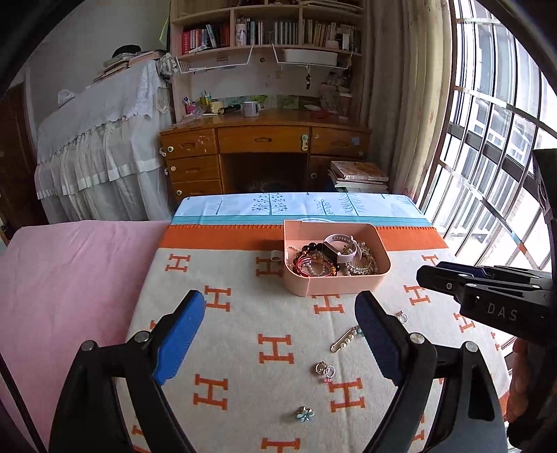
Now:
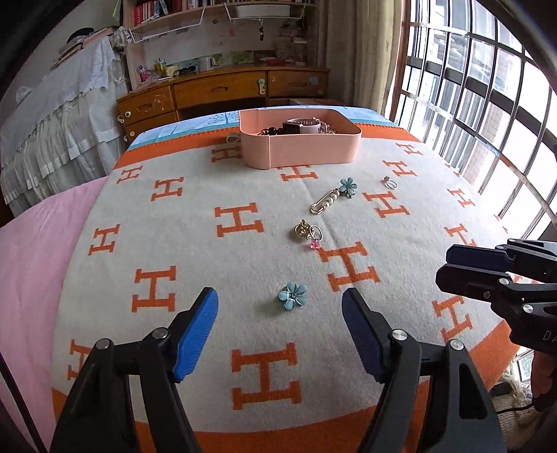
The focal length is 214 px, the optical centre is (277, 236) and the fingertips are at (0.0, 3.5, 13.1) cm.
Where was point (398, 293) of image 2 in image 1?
[374, 416]
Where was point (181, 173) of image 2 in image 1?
[228, 282]
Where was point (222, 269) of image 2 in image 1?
[262, 389]
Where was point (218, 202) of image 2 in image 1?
[260, 327]
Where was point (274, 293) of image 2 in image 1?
[294, 409]
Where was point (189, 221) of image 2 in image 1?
[237, 341]
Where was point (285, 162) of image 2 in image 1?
[320, 291]
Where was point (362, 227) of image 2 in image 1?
[365, 366]
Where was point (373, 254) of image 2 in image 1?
[366, 388]
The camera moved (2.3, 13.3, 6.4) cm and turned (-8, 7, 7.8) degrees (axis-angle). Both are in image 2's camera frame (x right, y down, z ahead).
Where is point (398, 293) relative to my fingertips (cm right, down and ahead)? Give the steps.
Match in image 1: (374, 416)
Lens distortion: too large to triangulate
Estimated depth ~ 15.8 cm
Right of the camera ~ 10.4 cm
Down from the camera ~ 4.9 cm
From the fingertips = (right, down, depth) - fingertips = (10.4, 4.9, 15.8) - (0.0, 3.5, 13.1) = (10.4, 1.4, 2.7) cm
Would closing now pinch that exact spot? no
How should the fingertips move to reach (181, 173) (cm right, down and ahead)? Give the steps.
Match in image 1: (228, 282)
Lens distortion: too large to triangulate
Estimated depth ~ 27.9 cm
Right of the camera ~ -13.9 cm
Down from the camera ~ -9.2 cm
From the fingertips = (right, down, depth) - fingertips = (-13.9, -9.2, 27.9) - (0.0, 3.5, 13.1) = (-13.9, -12.7, 14.8) cm
Would closing now pinch that exact spot? no
